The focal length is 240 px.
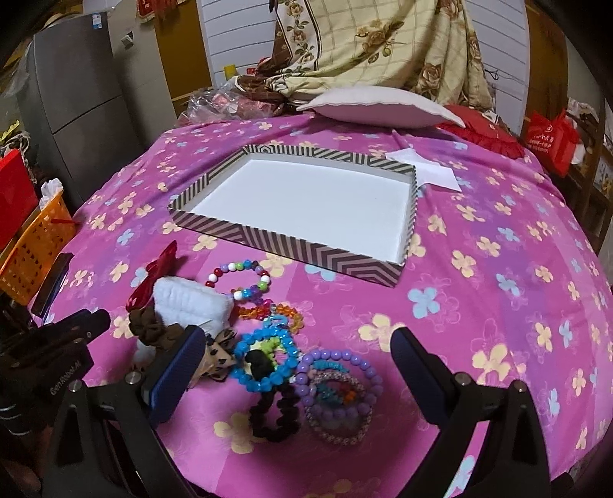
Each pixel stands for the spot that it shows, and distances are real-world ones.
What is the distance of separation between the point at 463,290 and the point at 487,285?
4.8 centimetres

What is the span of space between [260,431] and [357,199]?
31.4 cm

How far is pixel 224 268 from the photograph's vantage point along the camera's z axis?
26.3 centimetres

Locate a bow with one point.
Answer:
[153, 276]

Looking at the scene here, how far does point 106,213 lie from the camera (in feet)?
1.29

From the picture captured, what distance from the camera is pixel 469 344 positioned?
6.75 inches

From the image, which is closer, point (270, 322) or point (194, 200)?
point (270, 322)

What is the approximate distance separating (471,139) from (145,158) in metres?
1.05

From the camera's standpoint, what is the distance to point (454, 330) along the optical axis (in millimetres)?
186

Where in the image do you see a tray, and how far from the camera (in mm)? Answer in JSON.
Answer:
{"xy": [291, 245], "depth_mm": 247}

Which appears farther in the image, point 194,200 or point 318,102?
point 318,102

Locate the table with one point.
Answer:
[497, 268]

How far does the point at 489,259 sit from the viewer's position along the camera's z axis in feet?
0.77

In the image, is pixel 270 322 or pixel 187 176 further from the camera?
pixel 187 176

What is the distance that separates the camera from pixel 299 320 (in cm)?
21.2

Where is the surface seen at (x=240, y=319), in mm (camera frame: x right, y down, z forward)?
(-55, 57, 224)

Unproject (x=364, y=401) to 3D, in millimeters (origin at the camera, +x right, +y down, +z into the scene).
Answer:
(53, 107, 151)

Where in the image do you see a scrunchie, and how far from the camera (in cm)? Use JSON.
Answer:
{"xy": [192, 302], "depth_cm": 19.3}

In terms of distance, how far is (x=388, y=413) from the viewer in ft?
0.49

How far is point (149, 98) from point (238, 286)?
5.860ft

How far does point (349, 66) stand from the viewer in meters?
0.71
